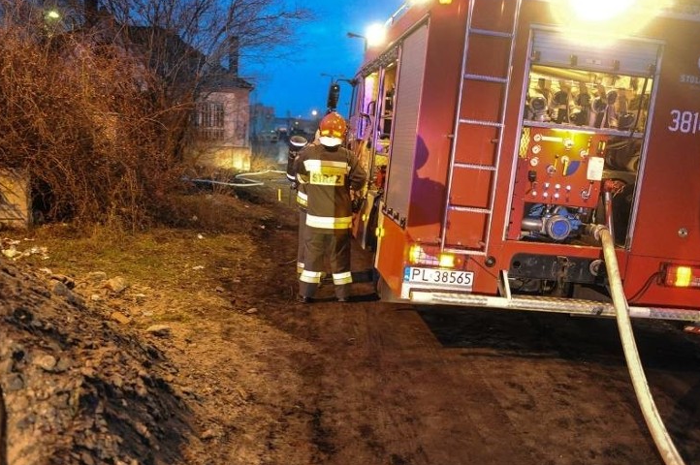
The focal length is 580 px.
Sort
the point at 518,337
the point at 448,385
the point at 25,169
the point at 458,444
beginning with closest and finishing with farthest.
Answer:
the point at 458,444
the point at 448,385
the point at 518,337
the point at 25,169

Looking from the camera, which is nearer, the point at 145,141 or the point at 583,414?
the point at 583,414

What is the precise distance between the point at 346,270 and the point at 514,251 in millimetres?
2114

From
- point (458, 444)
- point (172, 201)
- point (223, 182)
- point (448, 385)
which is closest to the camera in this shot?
point (458, 444)

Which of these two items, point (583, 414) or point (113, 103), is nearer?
point (583, 414)

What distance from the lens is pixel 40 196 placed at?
8620 mm

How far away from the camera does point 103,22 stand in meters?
11.6

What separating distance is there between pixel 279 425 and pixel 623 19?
157 inches

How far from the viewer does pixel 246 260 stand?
827 centimetres

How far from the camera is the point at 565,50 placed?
464cm

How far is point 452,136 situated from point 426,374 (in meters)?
1.91

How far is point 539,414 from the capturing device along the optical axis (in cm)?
402

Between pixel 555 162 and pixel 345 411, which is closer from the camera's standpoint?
pixel 345 411

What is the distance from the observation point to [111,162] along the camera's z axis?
8381 millimetres

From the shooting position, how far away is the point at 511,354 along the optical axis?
5.22m

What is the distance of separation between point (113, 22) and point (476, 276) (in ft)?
33.2

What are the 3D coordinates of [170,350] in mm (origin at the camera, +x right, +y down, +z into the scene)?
(-1438, 941, 4532)

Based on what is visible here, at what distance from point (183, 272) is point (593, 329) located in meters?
4.83

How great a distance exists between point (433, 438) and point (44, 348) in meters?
2.32

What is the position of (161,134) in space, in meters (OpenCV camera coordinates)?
(-3.26, -1.70, 9.88)

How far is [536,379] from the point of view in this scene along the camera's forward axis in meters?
4.67

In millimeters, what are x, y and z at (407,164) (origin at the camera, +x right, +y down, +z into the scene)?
(484, -574, 4878)

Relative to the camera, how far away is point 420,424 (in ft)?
12.3
